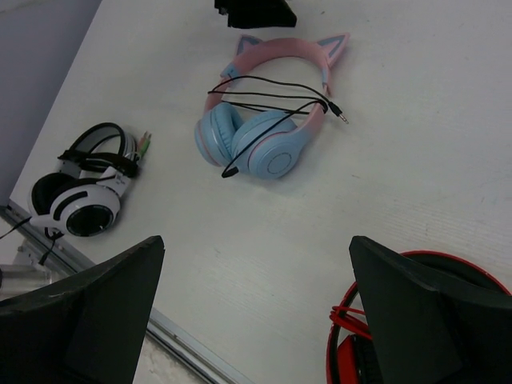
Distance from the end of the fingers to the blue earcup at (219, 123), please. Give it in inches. My estimate: 9 in.
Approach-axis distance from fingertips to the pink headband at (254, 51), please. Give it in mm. 378 mm forward.
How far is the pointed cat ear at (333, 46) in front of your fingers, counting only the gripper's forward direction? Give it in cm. Around 33 cm to go.
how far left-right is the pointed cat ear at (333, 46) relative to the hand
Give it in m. My estimate is 0.10 m right.
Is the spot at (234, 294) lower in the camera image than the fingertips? Yes.
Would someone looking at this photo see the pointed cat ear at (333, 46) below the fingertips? No.
